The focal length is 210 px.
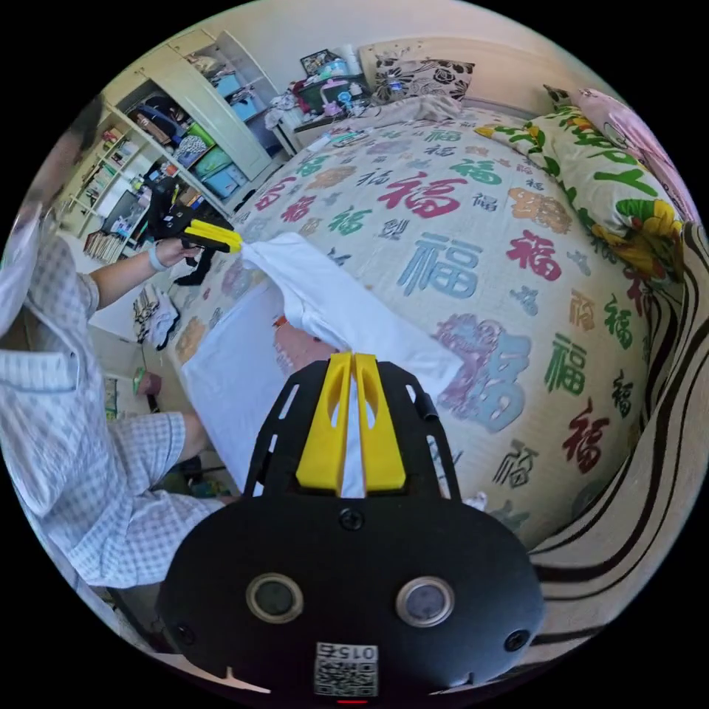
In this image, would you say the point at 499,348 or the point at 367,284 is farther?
the point at 367,284

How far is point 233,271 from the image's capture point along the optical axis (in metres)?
0.661

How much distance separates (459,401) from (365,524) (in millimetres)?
336

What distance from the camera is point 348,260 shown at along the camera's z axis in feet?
1.570

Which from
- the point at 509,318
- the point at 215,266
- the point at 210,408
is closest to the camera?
the point at 509,318

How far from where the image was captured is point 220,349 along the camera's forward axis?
57.3 centimetres

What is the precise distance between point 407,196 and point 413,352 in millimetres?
474

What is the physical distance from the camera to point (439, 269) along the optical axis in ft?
1.304

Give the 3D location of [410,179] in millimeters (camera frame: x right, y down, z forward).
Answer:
(170, -572, 503)

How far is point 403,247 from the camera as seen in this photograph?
438mm

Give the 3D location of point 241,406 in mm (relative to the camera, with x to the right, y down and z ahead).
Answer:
(-300, 119, 485)

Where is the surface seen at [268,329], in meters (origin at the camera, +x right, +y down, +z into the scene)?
(-0.230, -0.081, 0.512)

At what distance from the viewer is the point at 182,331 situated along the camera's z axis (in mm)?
719

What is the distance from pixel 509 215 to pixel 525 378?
1.400 feet

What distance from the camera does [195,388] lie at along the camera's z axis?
57.7 cm

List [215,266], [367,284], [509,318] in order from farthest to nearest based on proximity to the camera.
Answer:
[215,266] > [367,284] > [509,318]

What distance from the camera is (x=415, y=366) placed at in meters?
0.360

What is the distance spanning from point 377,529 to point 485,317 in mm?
405

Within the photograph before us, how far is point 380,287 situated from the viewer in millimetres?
431

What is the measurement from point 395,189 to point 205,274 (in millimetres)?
872

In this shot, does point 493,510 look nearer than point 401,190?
Yes

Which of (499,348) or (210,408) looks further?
(210,408)

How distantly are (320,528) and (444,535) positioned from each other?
3.2 centimetres
